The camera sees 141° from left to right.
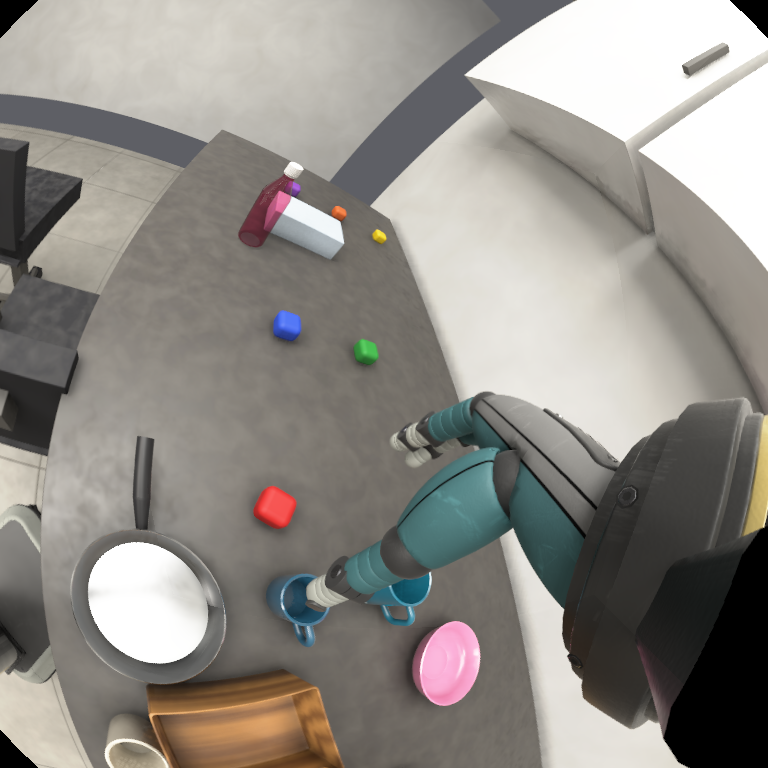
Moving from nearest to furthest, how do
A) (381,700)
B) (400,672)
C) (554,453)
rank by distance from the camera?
(554,453)
(381,700)
(400,672)

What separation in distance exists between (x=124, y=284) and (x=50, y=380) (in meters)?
0.22

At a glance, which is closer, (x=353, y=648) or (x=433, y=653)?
(x=353, y=648)

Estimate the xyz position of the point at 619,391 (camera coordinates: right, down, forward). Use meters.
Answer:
(0.570, 0.018, 0.604)

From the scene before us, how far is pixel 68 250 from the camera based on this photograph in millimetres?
921

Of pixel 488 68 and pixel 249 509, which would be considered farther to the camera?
pixel 488 68

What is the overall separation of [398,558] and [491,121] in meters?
1.72

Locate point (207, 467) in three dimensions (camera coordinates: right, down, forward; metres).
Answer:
(-0.242, 0.114, 0.369)

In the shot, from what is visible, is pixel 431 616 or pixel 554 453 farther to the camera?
pixel 431 616

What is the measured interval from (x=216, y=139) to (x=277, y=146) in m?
2.42

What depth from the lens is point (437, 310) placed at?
111.6 cm

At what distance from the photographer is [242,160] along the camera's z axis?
0.82 m

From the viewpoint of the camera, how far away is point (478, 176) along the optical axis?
1.07m

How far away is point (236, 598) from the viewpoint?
0.983 ft

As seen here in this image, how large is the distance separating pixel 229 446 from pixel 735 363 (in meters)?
1.02

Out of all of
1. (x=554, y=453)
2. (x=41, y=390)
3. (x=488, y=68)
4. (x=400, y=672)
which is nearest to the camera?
(x=554, y=453)

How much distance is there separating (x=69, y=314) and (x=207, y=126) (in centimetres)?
309.7

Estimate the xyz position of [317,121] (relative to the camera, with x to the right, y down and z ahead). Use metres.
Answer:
(-0.686, -2.706, 2.357)

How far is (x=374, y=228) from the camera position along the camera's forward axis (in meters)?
1.23

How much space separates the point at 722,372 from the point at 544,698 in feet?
3.17

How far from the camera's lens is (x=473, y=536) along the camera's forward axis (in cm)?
7.0

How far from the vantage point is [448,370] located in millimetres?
995

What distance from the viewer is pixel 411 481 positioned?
2.055 ft
